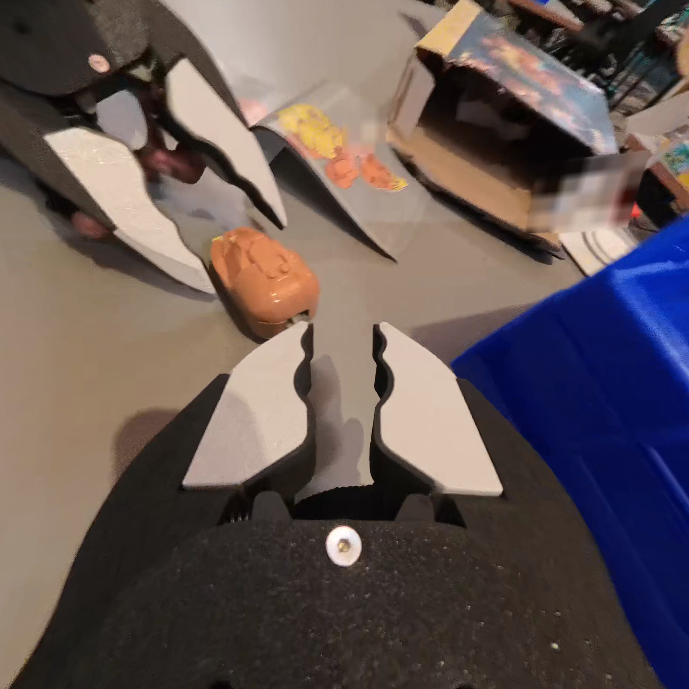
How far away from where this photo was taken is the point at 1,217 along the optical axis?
17.6 cm

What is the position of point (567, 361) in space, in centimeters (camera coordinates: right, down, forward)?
(10.2, 0.8, 13.2)

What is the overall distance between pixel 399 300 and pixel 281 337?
15.6 centimetres

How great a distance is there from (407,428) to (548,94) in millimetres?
489

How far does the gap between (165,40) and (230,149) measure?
4.9cm

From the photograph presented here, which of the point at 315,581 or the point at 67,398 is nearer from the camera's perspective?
the point at 315,581

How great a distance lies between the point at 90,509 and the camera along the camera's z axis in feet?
0.439

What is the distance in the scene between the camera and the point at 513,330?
0.498ft

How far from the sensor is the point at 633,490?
11.9cm

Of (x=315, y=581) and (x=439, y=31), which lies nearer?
(x=315, y=581)

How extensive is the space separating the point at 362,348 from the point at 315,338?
36 mm

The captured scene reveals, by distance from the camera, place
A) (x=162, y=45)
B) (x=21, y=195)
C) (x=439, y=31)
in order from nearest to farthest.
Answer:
1. (x=162, y=45)
2. (x=21, y=195)
3. (x=439, y=31)

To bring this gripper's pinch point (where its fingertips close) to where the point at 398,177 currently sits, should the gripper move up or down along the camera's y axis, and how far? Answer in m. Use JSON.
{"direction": "up", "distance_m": 0.167}

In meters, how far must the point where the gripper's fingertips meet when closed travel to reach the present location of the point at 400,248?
0.159

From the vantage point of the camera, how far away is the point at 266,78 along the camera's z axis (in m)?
0.322

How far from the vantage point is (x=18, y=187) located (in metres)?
0.186

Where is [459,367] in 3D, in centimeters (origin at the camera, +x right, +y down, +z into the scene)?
(7.7, 1.5, 19.3)

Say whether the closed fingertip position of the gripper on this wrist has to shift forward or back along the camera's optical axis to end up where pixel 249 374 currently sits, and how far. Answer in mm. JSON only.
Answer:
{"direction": "back", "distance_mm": 51}

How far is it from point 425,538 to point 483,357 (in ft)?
0.484

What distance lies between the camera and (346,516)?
16.5cm

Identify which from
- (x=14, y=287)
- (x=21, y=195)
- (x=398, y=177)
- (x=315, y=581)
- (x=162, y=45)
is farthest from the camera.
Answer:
(x=398, y=177)

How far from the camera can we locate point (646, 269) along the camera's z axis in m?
0.121

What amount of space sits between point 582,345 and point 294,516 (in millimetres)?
165

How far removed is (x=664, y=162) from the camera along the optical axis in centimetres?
116.7

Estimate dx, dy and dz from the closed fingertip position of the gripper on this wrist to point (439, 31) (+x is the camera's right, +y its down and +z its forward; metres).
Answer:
(0.109, -0.353, 0.189)

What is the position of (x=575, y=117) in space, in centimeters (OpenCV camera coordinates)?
(27.7, -27.3, 34.7)

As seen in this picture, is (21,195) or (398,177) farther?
(398,177)
